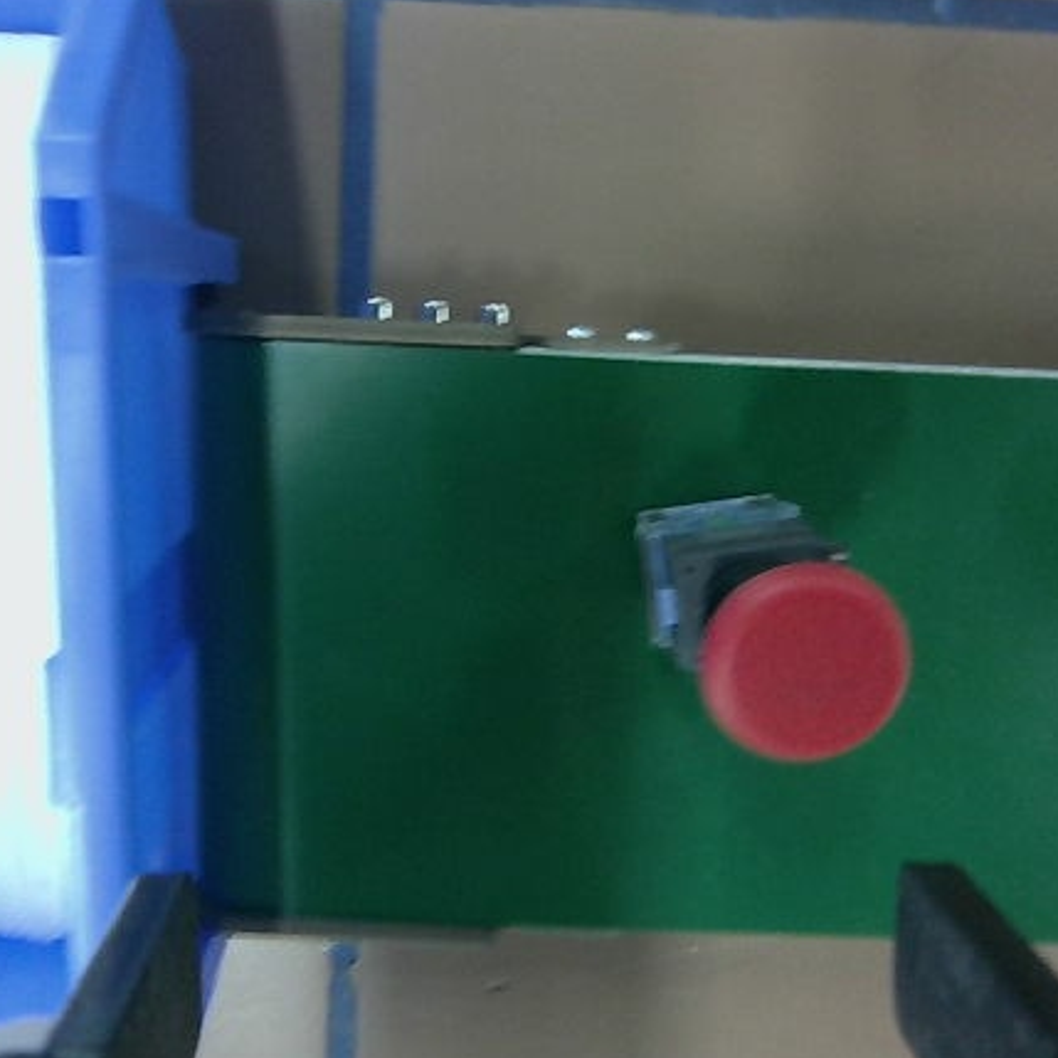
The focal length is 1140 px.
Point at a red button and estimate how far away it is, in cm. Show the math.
Location: (805, 654)
Edge pixels: (701, 662), (908, 662)
Size in the image = 908 - 701 = 207 px
Physical size ~ 4.0 cm
Depth = focal length * physical size / size in the image = 1140 * 4.0 / 207 = 22.0 cm
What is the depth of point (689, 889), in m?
0.29
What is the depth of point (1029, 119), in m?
0.33
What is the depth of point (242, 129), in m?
0.33
